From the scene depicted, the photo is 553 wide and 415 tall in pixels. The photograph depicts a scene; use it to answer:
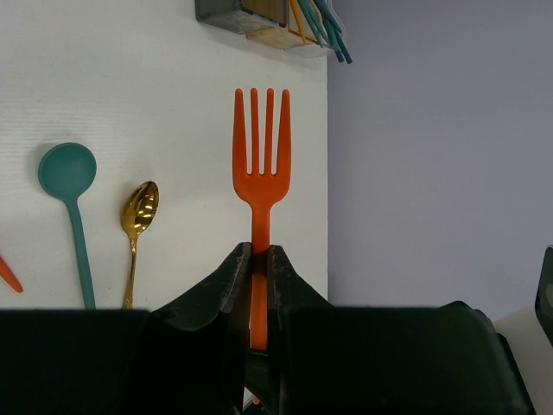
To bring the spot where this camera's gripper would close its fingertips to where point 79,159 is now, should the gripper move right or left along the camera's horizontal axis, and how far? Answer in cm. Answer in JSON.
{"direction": "left", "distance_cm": 14.0}

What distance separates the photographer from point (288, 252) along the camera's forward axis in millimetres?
541

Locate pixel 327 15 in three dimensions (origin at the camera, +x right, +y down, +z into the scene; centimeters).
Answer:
(7.1, -25.9, 44.0)

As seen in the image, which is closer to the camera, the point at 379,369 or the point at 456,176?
the point at 379,369

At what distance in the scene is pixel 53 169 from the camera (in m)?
0.239

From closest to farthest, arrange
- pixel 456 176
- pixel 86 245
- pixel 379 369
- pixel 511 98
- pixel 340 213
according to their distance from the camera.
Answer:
pixel 379 369
pixel 86 245
pixel 511 98
pixel 456 176
pixel 340 213

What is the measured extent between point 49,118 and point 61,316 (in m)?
0.268

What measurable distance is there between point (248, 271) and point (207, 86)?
29.5 centimetres

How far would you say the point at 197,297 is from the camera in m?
0.086

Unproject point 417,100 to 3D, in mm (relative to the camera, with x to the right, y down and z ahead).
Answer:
(243, -188, 563)

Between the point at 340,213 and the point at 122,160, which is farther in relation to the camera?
the point at 340,213

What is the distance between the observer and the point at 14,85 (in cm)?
22.6

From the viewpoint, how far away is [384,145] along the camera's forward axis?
0.607 meters

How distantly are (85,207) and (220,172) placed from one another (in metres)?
0.162

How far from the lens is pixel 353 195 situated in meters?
0.657

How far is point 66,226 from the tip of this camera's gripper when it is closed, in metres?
0.193

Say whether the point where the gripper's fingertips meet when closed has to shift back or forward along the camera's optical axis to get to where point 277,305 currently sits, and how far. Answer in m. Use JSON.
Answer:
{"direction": "back", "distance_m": 0.070}

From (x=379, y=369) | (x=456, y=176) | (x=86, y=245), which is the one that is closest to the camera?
(x=379, y=369)

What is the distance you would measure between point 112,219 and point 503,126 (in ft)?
1.802

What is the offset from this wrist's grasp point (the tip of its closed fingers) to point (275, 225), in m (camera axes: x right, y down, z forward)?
(0.009, 0.001, 0.356)

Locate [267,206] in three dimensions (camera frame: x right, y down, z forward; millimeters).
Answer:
(-2, -3, 135)

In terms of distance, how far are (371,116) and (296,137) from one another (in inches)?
6.76

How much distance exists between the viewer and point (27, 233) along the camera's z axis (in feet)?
0.791

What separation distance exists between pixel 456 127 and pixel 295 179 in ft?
0.893

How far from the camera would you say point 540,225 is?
0.503m

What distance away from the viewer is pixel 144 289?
0.328 m
